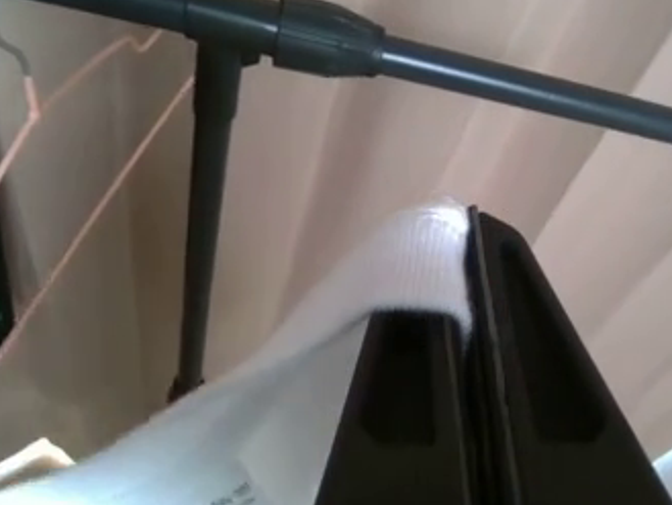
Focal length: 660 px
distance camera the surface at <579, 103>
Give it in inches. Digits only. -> 13.5
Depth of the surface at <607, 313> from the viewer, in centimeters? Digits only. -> 93.7
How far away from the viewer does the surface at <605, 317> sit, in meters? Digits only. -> 0.942
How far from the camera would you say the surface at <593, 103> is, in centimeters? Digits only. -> 34.3
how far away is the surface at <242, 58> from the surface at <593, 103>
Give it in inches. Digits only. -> 7.3
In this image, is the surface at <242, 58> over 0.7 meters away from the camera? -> no
